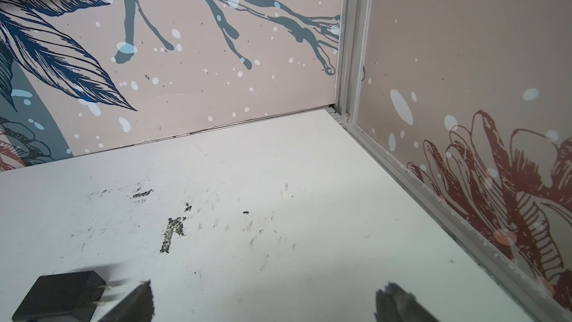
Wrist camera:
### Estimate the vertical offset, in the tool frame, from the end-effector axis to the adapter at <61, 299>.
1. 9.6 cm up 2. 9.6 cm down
2

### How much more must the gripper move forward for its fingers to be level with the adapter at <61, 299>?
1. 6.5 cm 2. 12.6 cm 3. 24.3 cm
1

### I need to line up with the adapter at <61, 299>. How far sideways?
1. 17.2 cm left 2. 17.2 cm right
1

